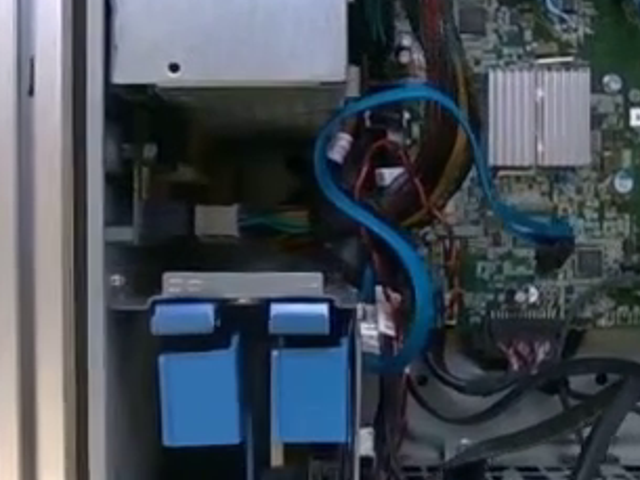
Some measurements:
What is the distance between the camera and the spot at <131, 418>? 0.241 meters.
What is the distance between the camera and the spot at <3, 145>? 0.373 meters.
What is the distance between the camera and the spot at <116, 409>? 0.227 meters.
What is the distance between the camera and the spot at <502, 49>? 0.360 meters.
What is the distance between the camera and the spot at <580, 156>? 0.355 meters.
